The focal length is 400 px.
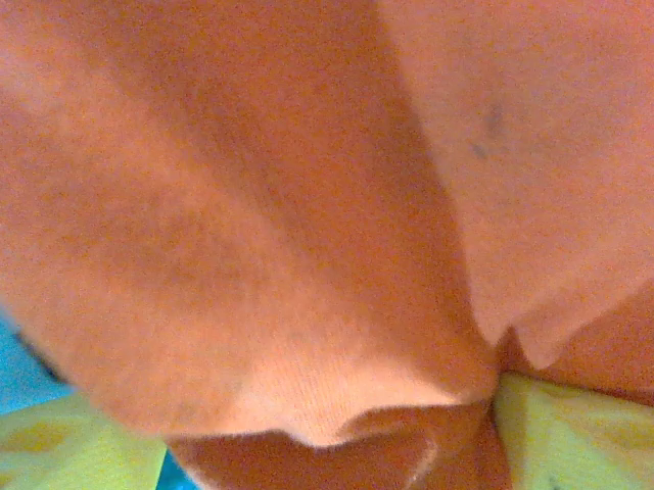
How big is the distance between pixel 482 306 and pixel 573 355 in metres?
0.020

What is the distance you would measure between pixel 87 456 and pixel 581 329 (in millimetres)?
90

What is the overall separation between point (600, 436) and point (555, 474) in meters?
0.012

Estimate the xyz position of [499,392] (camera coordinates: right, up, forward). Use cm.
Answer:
(3.8, -3.4, 9.0)

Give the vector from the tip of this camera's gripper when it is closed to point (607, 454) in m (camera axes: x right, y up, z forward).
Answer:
(0.040, 0.004, -0.035)

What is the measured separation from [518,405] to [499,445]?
0.52 inches

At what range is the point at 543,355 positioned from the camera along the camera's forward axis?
79 millimetres

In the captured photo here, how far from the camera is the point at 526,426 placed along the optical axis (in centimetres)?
7.9

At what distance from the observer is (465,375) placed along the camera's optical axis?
7.6 cm

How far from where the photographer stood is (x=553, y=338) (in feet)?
0.256

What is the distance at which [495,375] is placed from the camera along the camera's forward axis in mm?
82

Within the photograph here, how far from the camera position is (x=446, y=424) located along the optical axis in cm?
8.0

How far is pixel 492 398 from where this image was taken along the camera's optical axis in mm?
90

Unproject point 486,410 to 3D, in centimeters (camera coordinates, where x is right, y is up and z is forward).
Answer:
(3.6, -3.9, 9.0)

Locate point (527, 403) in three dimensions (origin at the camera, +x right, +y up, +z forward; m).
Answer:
(0.039, -0.032, 0.079)

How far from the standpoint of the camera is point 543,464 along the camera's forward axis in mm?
74

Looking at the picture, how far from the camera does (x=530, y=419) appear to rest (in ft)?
0.256

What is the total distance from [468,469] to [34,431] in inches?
3.35

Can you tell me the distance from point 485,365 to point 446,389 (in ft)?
0.038
